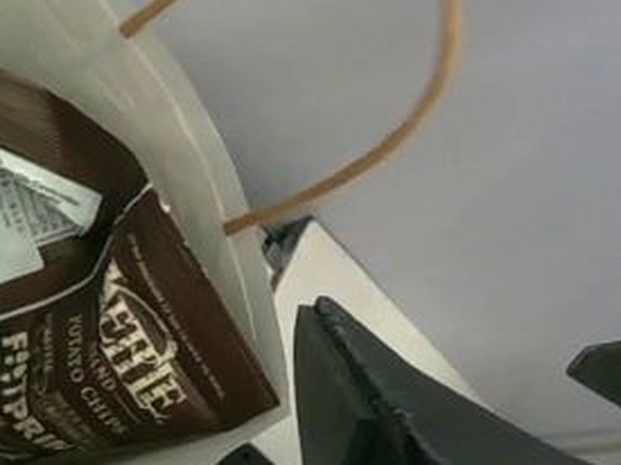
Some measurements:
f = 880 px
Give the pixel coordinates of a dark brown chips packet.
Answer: (116, 341)
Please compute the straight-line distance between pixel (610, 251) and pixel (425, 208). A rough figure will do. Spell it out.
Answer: Five inches
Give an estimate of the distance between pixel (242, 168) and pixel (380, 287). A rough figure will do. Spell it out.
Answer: Six inches
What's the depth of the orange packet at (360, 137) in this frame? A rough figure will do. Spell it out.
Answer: Orange packet not found
